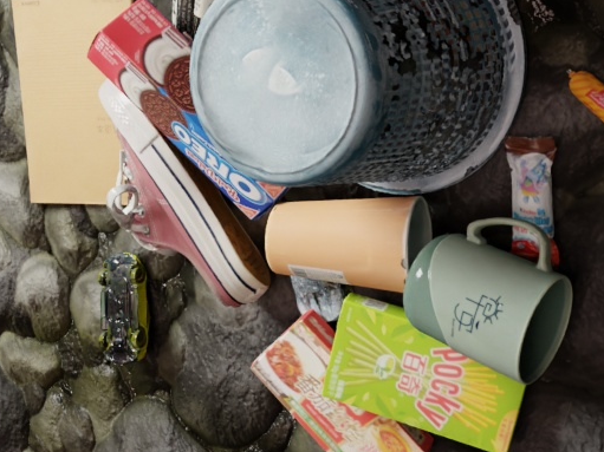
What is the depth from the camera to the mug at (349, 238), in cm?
87.8
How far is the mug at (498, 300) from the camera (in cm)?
81.5
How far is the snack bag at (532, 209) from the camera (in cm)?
83.6
